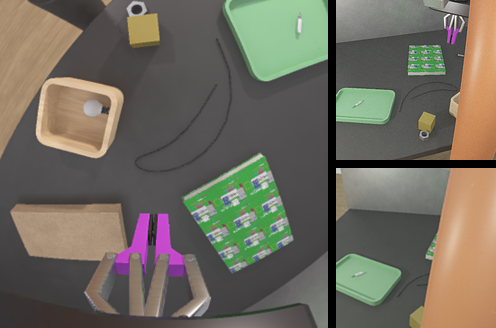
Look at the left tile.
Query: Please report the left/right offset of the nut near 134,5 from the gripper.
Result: 38 mm to the left
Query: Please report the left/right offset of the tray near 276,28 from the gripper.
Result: 181 mm to the right
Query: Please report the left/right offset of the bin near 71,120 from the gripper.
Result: 143 mm to the left
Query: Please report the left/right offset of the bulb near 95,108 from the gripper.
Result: 94 mm to the left
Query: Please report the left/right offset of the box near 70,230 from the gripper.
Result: 171 mm to the left
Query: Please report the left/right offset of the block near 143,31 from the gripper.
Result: 22 mm to the left
